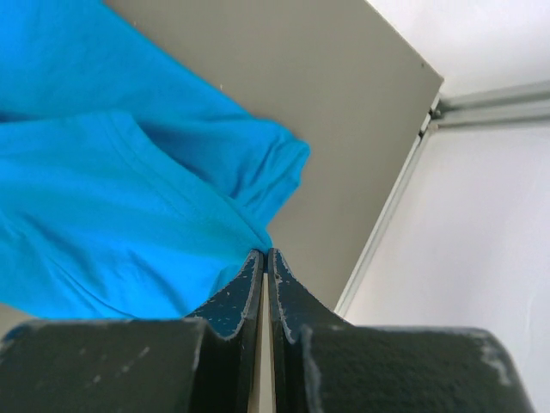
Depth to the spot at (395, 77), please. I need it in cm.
35.3 centimetres
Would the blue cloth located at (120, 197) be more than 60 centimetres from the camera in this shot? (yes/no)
no
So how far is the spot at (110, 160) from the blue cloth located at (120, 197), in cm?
2.9 centimetres
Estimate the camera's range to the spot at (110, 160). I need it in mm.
258 millimetres
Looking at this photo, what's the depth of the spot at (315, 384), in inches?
1.2 inches
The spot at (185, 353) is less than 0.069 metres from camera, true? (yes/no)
yes
